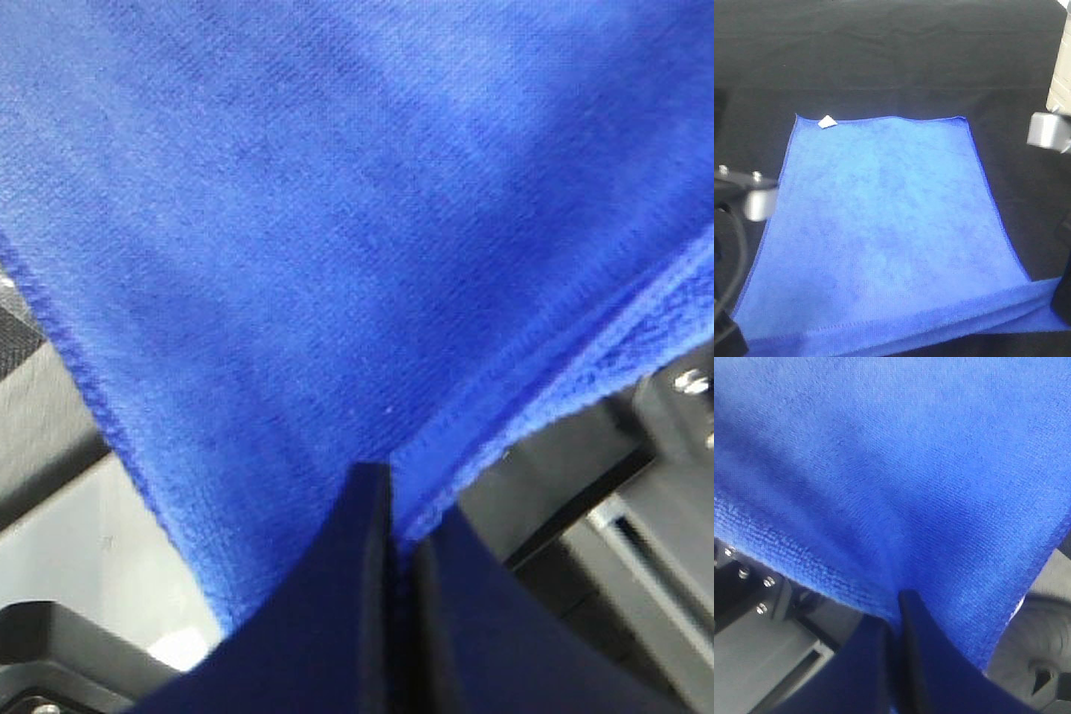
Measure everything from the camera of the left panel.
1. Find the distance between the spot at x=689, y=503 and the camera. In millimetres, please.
362 millimetres
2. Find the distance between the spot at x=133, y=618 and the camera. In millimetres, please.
823 millimetres
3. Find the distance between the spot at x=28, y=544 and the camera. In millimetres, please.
1000 millimetres
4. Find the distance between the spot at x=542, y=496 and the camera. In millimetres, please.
381 millimetres
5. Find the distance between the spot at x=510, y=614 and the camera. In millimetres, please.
76 millimetres
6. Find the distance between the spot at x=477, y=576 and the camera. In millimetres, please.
84 millimetres
